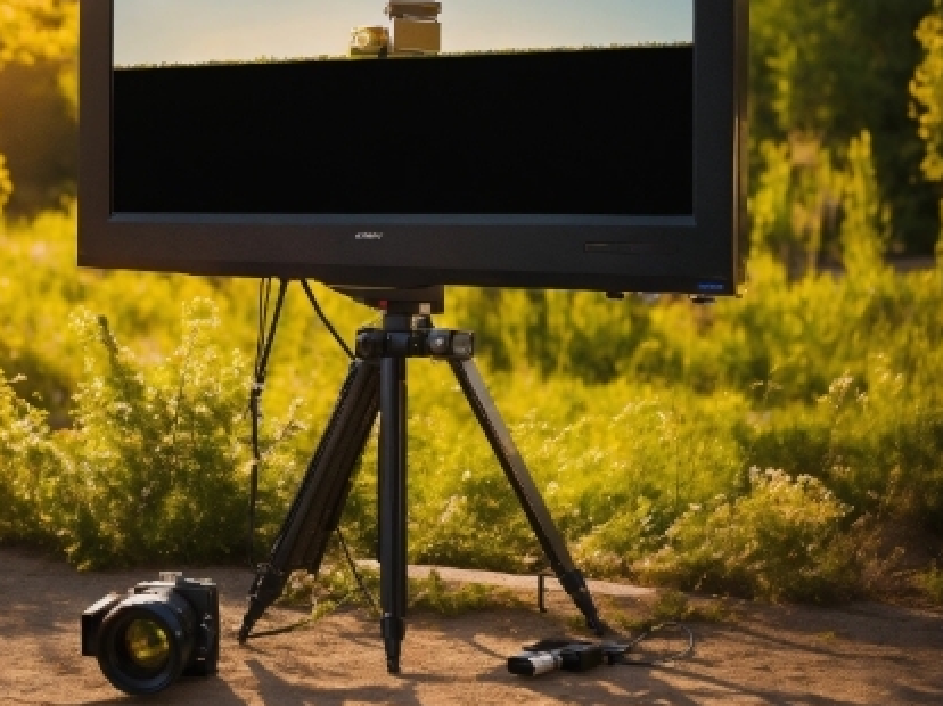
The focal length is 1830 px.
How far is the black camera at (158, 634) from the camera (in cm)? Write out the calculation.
Opposite edges: (80, 634), (219, 634)
Actual span ≈ 31.3 cm
Apparent span = 219 - 80 = 139 px
Distance = focal length * actual span / apparent span = 1830 * 31.3 / 139 = 412.1 cm
